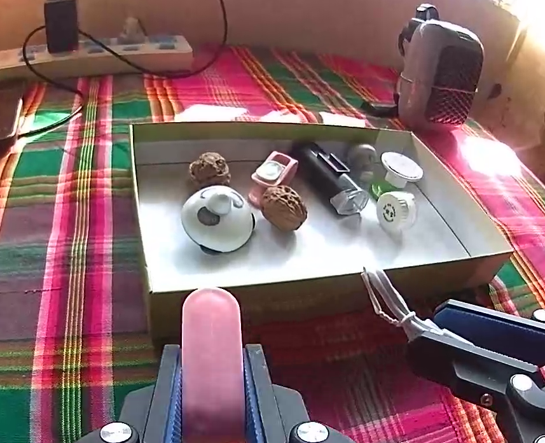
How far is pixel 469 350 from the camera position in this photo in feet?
0.39

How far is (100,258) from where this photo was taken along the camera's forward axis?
0.20 metres

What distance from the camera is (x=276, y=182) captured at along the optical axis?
0.835ft

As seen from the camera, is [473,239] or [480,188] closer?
[473,239]

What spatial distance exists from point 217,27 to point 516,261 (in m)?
0.48

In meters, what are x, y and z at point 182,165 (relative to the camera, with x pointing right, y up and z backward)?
(-0.064, 0.042, -0.278)

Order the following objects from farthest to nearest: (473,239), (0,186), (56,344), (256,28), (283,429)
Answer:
(256,28) → (473,239) → (0,186) → (56,344) → (283,429)

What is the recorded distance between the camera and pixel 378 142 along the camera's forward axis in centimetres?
32.6

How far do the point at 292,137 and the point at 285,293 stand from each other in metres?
0.15

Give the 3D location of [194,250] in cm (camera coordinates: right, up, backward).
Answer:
(-4.4, -1.6, -21.8)

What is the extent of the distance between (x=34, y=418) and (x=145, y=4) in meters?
0.52

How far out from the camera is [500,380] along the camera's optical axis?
0.353 feet

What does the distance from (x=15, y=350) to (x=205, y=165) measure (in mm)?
152

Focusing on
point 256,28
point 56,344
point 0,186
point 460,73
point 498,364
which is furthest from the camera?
point 256,28

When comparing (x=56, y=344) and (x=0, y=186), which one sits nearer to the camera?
(x=56, y=344)

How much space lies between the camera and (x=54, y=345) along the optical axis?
15.7cm

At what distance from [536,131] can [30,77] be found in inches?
35.00

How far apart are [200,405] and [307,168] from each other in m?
0.21

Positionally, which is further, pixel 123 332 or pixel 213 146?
pixel 213 146

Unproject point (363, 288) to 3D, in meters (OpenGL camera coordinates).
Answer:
(0.047, -0.033, -0.194)

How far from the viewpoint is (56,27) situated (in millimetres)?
356

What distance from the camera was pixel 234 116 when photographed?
348 millimetres

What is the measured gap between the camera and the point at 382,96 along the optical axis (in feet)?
1.66
